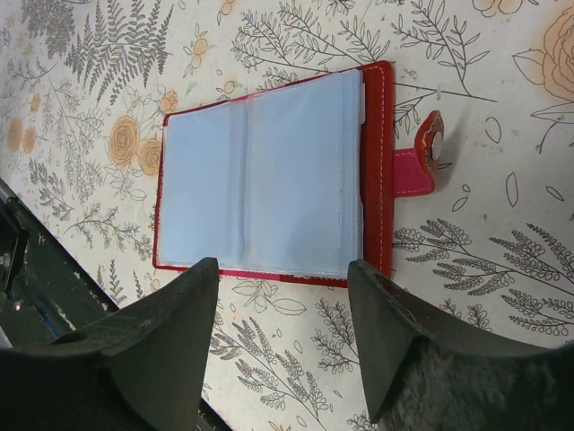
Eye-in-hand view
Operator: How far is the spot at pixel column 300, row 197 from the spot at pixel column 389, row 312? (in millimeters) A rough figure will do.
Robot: roughly 104 mm
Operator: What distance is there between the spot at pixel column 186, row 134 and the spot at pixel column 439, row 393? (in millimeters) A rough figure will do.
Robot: Just about 216 mm.
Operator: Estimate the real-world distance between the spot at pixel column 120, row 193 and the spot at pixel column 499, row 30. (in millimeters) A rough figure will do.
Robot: Somewhere around 262 mm.
